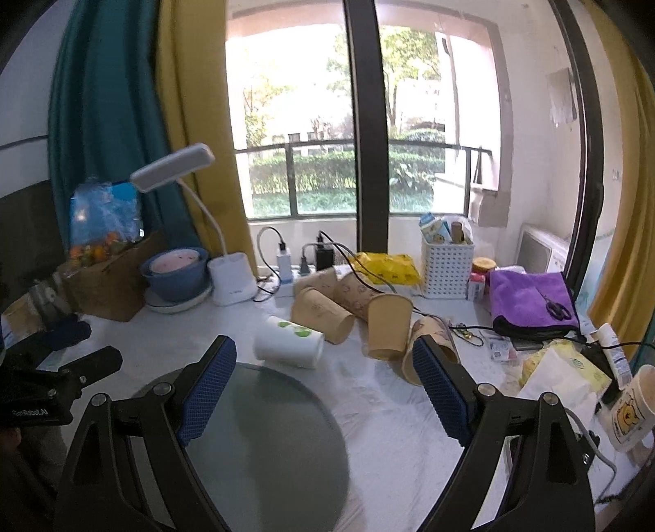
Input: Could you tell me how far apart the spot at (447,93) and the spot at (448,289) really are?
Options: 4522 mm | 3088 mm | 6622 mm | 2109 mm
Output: 2109 mm
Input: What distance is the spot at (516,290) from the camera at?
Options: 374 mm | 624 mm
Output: 374 mm
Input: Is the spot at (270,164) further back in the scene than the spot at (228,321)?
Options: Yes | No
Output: Yes
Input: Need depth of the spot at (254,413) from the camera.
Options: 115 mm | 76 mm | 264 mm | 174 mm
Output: 264 mm
